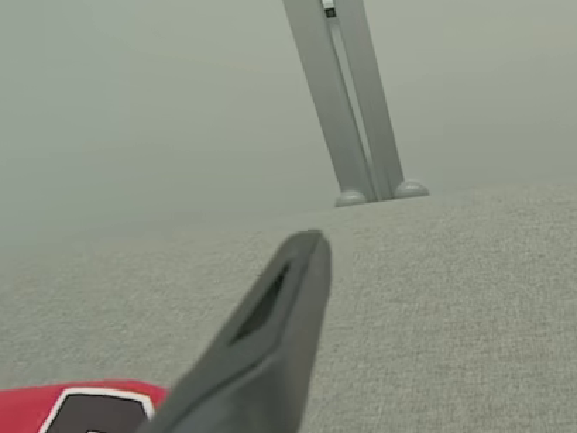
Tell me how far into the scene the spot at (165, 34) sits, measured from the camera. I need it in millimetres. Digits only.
773

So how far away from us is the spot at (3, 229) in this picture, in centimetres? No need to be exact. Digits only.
96

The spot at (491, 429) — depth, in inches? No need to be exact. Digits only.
10

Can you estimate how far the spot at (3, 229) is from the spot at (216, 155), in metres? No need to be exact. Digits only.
0.31

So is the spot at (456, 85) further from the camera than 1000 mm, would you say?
no

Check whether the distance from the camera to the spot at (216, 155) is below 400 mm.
no

